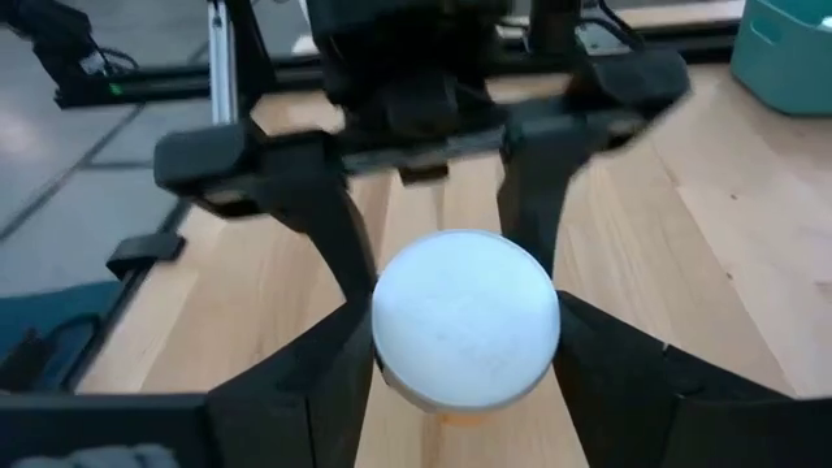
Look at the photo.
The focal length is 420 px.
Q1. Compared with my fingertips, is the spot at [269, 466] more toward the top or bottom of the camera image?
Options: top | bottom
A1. bottom

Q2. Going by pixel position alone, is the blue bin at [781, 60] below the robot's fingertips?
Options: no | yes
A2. no

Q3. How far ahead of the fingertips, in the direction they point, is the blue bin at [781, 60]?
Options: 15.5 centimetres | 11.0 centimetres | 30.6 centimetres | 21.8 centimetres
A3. 30.6 centimetres

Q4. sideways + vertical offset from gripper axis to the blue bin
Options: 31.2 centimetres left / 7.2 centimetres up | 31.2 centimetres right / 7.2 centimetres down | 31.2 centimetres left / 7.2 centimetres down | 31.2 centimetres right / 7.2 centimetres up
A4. 31.2 centimetres right / 7.2 centimetres up

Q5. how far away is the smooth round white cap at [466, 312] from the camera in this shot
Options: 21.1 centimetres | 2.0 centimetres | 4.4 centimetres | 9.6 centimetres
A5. 9.6 centimetres

